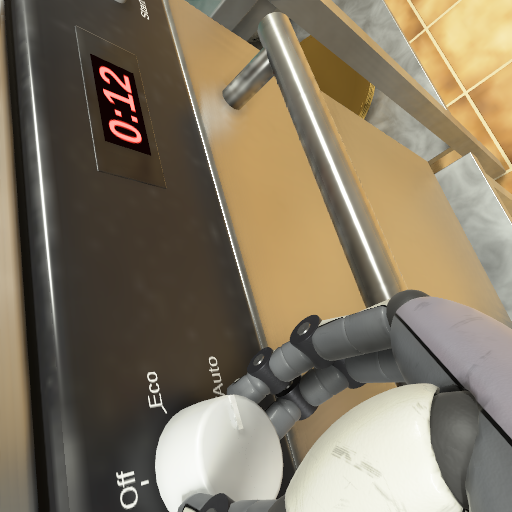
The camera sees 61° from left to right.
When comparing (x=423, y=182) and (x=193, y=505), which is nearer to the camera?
(x=193, y=505)

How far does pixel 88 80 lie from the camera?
203 mm

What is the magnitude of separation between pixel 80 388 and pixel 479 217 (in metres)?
0.72

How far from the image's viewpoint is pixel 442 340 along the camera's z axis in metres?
0.09

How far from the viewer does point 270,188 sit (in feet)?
0.94

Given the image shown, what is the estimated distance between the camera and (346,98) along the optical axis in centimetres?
103.5

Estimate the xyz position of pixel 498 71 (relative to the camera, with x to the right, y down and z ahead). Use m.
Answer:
(0.603, -0.459, 1.080)

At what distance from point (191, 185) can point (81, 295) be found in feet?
0.30

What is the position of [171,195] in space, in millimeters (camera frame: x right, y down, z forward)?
(-40, -29, 207)

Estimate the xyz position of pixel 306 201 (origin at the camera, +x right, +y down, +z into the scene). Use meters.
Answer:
(0.036, -0.039, 0.313)

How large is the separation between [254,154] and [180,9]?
12.6 centimetres

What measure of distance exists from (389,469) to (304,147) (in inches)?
7.79

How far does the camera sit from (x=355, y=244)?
0.697 ft

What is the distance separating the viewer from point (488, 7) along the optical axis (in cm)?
111.3

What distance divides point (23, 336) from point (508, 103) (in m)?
1.21

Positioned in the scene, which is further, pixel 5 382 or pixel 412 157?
pixel 412 157

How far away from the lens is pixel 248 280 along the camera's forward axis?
22.5 centimetres

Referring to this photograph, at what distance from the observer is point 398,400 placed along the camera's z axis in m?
0.08

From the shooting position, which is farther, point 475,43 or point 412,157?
point 475,43

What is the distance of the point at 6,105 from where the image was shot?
0.569 ft

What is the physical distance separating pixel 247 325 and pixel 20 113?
0.13 meters

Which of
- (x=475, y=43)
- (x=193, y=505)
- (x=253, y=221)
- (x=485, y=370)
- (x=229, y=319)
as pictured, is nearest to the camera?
(x=485, y=370)

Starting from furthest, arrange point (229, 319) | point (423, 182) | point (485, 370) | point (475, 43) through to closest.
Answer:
point (475, 43), point (423, 182), point (229, 319), point (485, 370)
